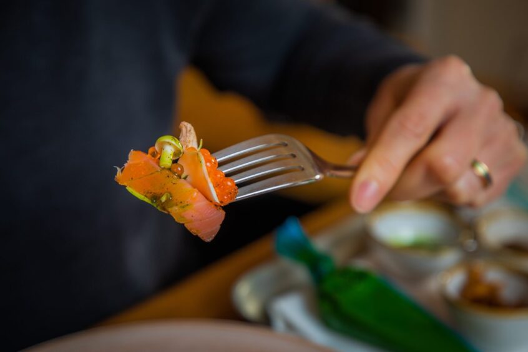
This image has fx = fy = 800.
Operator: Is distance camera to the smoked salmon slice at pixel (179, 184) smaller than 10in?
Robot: no
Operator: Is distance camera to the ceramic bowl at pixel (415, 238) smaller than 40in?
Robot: yes
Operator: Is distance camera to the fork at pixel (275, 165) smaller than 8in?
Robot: no
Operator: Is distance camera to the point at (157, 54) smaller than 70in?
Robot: yes
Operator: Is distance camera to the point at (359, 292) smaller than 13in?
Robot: no
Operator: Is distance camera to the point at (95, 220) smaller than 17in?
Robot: no
